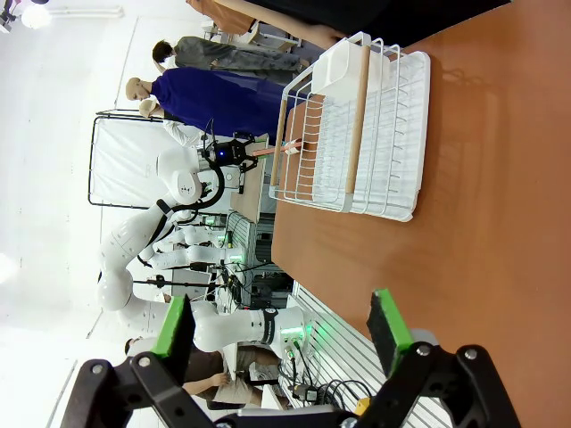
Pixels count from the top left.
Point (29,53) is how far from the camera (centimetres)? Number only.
236
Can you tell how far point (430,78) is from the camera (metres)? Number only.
0.51
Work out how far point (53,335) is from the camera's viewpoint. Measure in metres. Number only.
2.57
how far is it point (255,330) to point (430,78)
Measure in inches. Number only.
33
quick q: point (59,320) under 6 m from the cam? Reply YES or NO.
YES
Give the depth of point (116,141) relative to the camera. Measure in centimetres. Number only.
281
